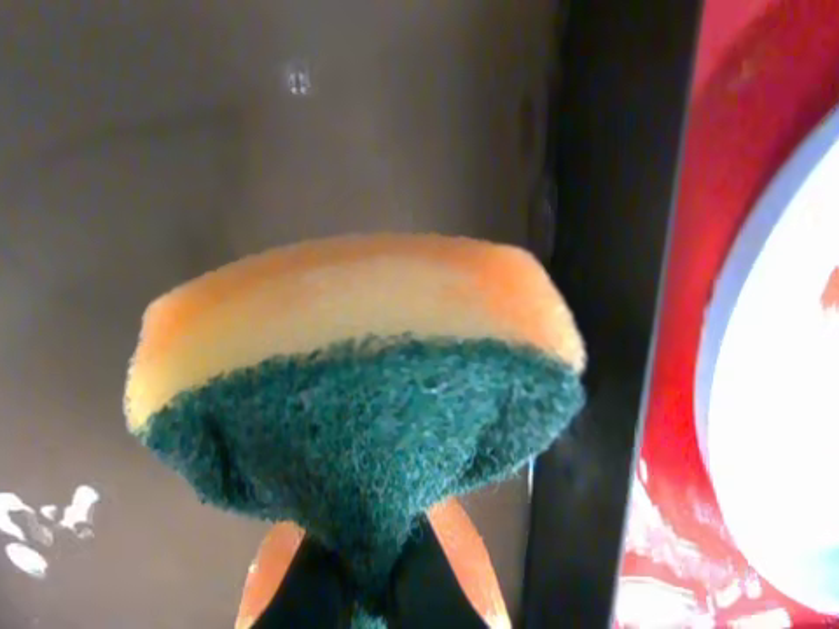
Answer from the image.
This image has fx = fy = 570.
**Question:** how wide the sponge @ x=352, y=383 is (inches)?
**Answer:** Close to 2.0 inches.

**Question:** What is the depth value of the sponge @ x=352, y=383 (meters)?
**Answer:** Its depth is about 0.065 meters.

